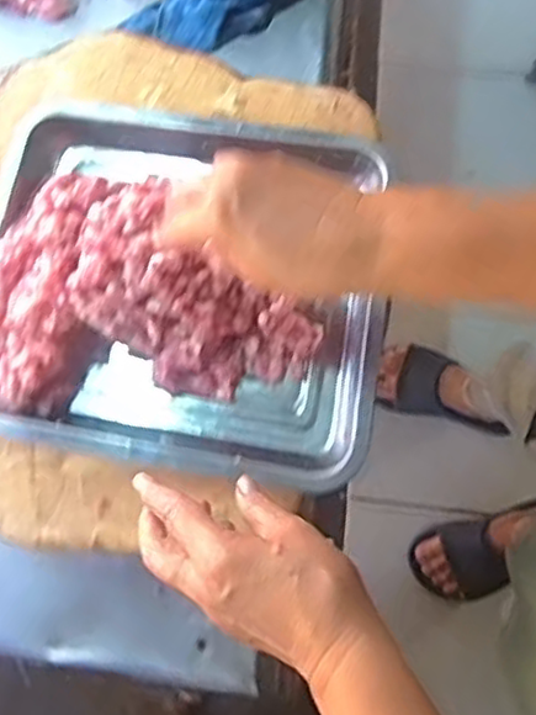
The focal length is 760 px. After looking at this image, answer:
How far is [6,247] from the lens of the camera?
1.818ft

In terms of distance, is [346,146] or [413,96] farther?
[413,96]

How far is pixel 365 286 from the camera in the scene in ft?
1.29

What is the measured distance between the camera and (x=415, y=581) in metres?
1.29

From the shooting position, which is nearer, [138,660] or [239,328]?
[239,328]

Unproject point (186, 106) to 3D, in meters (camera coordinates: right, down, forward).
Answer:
(-0.070, -0.214, 0.621)

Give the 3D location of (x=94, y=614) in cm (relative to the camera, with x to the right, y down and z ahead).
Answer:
(-14.0, 19.6, 68.1)

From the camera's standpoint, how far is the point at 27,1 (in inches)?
28.46

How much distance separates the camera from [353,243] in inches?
15.15

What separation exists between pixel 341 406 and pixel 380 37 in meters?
1.06

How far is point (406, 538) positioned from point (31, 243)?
0.91m

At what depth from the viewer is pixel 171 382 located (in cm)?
57.2

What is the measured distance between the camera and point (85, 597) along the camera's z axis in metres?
0.69

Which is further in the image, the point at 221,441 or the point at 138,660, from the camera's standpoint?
the point at 138,660

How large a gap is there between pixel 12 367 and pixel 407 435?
2.864 feet

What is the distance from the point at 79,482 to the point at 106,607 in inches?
5.88

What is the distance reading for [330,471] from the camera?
0.53m

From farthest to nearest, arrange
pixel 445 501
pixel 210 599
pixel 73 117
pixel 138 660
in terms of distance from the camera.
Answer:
1. pixel 445 501
2. pixel 138 660
3. pixel 73 117
4. pixel 210 599

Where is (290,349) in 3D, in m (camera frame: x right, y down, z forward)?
(0.016, -0.010, 0.568)

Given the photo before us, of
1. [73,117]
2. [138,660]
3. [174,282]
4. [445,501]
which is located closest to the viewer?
[174,282]

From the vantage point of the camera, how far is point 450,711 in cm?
127.1

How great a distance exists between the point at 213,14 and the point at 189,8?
0.087 feet

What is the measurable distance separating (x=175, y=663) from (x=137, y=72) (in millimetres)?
474
